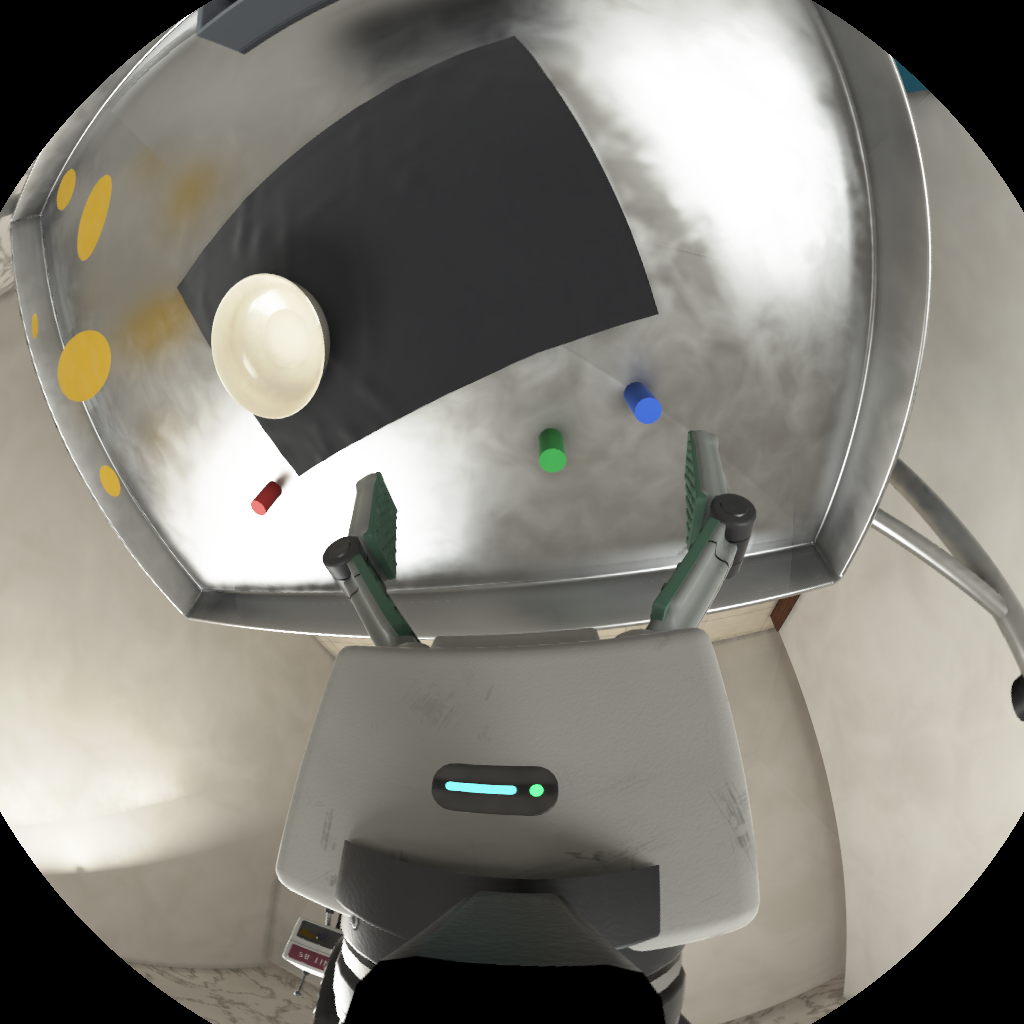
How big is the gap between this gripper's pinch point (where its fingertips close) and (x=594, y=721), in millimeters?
121

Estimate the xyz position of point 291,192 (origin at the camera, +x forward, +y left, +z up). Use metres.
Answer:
(0.198, 0.213, 0.308)

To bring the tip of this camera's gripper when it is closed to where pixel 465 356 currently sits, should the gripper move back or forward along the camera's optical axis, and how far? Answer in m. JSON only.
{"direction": "forward", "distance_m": 0.158}

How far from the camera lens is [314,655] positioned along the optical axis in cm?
216.5

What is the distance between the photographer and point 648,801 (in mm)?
36

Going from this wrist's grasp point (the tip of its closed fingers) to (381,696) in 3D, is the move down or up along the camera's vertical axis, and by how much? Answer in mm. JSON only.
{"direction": "down", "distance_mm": 52}

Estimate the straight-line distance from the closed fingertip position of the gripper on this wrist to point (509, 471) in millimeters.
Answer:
239

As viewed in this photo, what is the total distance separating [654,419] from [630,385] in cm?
4.7

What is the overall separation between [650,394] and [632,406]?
0.80 inches

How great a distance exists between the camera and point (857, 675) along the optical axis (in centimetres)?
94.1

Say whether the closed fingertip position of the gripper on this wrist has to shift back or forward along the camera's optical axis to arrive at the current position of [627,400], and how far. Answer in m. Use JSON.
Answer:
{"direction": "forward", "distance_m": 0.160}

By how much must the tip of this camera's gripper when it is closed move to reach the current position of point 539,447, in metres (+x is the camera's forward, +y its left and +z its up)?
(0.186, -0.018, 0.044)

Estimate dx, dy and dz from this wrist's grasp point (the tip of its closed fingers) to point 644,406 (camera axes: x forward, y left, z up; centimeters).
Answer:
(13.4, -10.7, 7.5)

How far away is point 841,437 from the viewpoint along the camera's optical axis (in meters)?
0.323

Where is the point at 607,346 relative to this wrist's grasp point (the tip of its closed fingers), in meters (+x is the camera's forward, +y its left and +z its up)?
(0.144, -0.080, 0.136)

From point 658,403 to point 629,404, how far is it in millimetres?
31

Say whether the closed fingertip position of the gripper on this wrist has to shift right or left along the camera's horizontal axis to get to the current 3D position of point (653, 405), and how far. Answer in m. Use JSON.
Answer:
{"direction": "right", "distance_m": 0.116}

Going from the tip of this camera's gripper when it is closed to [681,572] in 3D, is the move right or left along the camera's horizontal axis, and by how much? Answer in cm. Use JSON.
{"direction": "right", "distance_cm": 3.4}

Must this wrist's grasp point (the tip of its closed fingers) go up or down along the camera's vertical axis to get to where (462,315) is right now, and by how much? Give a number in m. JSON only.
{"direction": "up", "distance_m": 0.160}

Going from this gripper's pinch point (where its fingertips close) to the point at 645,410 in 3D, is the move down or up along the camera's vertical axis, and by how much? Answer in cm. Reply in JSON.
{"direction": "up", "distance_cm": 7.2}
